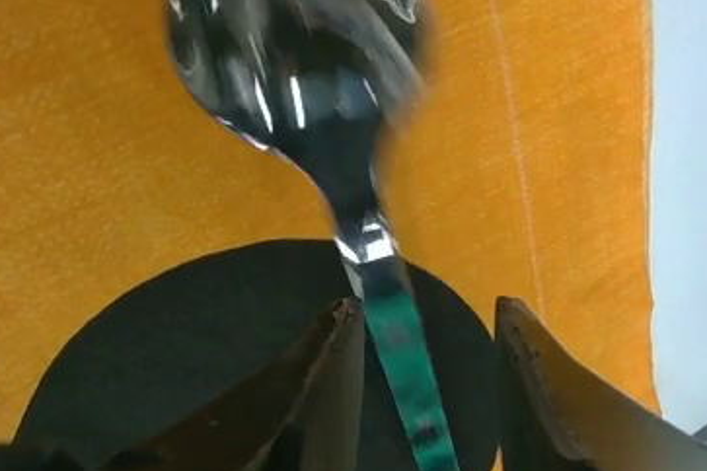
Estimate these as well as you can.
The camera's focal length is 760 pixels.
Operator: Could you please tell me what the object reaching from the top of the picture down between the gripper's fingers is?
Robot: It is a spoon with a green section on its handle.
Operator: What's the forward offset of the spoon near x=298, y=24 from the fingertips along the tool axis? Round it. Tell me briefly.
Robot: 0.01m.
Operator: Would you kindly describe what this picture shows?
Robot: A shiny spoon with a green section on its handle is seen between two dark gripper fingers, above an orange cloth with a large dark rounded shape.
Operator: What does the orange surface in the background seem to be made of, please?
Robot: Woven fabric
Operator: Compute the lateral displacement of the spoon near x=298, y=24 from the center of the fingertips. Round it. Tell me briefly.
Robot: 0.02m left.
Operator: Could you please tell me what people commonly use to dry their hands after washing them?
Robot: A towel
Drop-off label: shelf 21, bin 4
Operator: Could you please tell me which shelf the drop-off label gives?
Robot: Shelf 21
